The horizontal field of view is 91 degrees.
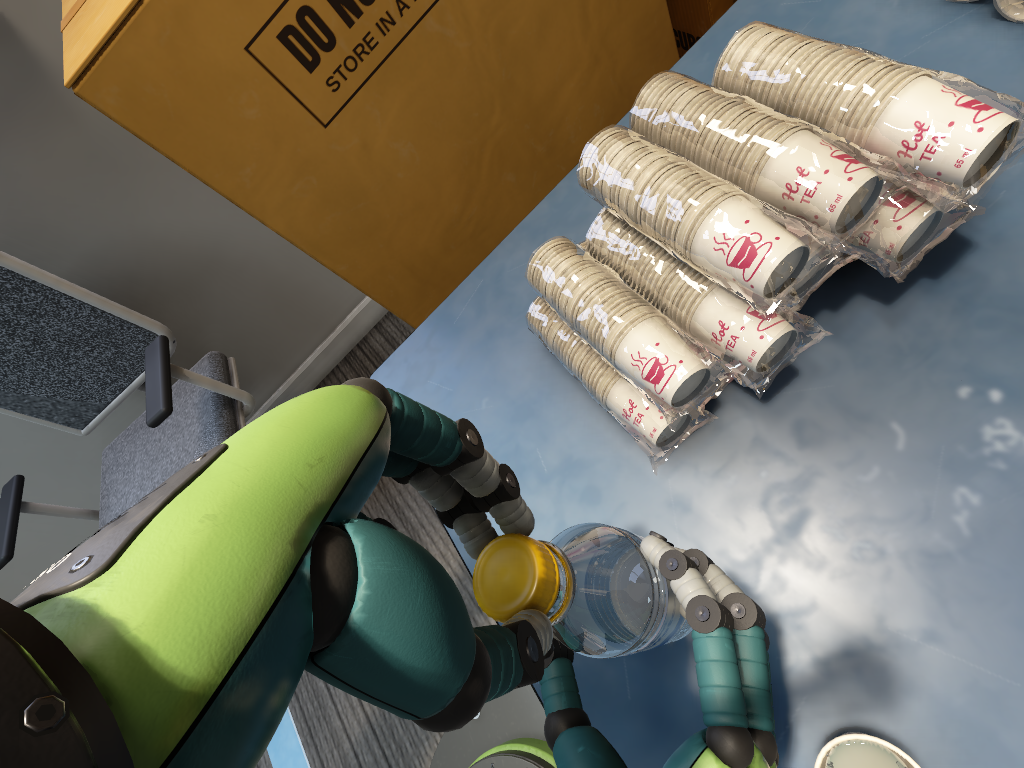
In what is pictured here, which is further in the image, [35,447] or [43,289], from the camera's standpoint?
[35,447]

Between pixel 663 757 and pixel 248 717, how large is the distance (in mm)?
352

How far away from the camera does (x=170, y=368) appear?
1.03 m

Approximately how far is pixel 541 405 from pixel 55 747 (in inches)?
16.55

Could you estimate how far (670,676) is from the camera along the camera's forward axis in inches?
13.38

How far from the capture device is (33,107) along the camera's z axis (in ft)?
3.30

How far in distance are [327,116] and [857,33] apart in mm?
500

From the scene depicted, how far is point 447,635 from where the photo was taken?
0.335 feet

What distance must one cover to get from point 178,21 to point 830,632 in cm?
66.1

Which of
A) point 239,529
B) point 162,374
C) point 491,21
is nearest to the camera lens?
point 239,529

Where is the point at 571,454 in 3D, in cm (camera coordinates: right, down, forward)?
(5.1, 6.0, 43.1)

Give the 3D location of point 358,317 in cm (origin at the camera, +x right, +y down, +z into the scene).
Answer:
(-52.7, -22.8, 172.7)

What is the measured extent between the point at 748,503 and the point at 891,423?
0.340ft

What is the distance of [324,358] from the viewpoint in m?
1.76

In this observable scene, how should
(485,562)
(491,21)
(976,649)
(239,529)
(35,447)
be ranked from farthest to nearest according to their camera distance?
1. (35,447)
2. (491,21)
3. (976,649)
4. (485,562)
5. (239,529)

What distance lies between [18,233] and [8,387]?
351mm

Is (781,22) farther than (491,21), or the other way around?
(491,21)

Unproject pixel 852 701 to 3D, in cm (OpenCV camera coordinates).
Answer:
(19.8, 18.4, 29.2)

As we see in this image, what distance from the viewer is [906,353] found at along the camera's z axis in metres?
0.34

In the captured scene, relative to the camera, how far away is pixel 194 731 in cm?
6.1

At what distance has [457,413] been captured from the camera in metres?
0.51

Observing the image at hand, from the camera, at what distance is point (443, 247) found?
0.70 m

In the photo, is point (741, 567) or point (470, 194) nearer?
point (741, 567)
